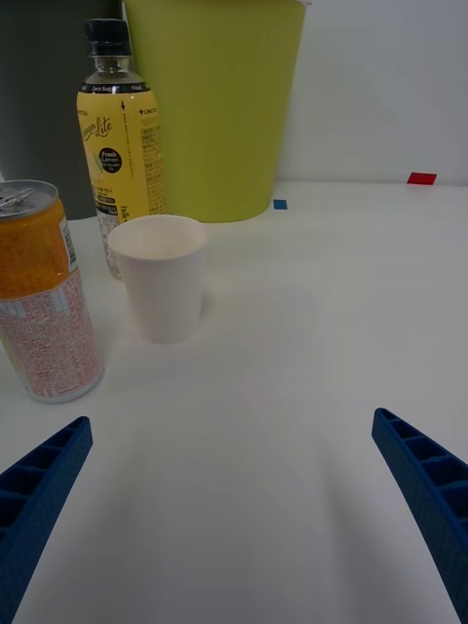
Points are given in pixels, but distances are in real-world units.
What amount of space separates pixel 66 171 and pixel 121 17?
173mm

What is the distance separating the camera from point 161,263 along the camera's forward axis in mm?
247

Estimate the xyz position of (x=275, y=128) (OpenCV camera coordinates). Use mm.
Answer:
(50, -216, 445)

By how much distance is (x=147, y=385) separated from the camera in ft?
0.887

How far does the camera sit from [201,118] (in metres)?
0.404

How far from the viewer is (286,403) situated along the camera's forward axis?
0.260 metres

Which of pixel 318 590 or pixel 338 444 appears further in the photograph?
pixel 338 444

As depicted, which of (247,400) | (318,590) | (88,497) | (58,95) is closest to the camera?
(318,590)

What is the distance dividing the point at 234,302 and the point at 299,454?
6.28 inches

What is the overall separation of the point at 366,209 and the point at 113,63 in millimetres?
382

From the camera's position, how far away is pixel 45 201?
0.193 metres

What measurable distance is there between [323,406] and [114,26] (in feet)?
0.985

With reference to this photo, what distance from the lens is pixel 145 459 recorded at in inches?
8.85

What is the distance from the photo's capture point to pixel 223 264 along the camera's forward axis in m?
0.407

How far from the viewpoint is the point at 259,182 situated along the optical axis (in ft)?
1.568

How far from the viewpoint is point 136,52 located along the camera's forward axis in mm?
400

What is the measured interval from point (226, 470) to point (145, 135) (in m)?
0.253

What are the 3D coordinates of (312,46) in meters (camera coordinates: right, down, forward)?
(0.109, -0.363, 0.515)

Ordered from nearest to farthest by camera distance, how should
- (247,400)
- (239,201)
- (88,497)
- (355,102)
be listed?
(88,497) < (247,400) < (239,201) < (355,102)

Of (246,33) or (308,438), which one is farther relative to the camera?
(246,33)

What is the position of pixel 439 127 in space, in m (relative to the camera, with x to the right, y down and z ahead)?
(0.315, -0.283, 0.577)

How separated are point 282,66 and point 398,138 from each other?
280 mm

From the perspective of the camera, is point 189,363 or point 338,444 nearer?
point 338,444
